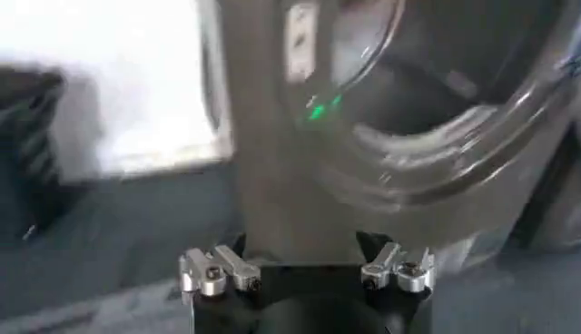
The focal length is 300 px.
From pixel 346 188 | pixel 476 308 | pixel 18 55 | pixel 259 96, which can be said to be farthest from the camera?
pixel 18 55

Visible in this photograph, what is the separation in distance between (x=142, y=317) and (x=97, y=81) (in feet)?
2.60

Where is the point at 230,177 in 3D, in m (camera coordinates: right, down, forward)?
(-0.218, 0.023, 1.070)

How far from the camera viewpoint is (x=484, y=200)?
63.8 centimetres

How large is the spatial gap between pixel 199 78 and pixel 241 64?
75.2cm

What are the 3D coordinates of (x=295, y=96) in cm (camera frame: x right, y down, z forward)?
(0.5, -9.6, 38.6)

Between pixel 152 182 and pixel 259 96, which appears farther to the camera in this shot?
pixel 152 182

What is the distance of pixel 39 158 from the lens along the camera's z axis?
82.8 centimetres

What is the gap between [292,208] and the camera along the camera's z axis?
480mm

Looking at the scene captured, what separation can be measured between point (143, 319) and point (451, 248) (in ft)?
2.03

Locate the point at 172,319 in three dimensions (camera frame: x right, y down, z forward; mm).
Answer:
(-185, 232, 466)

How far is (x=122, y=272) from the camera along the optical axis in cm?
71.5

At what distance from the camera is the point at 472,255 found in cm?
71.5

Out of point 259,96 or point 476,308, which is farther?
point 476,308

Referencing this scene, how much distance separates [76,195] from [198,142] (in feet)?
1.42

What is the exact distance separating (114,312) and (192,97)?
2.557 ft

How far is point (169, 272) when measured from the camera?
2.356ft

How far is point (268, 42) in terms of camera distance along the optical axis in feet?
1.11

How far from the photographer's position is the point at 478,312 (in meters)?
0.62

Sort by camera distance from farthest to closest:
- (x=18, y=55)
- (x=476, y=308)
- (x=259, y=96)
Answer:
1. (x=18, y=55)
2. (x=476, y=308)
3. (x=259, y=96)

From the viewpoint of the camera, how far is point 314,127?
16.43 inches

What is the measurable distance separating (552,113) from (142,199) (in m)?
1.07

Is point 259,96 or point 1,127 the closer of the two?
point 259,96
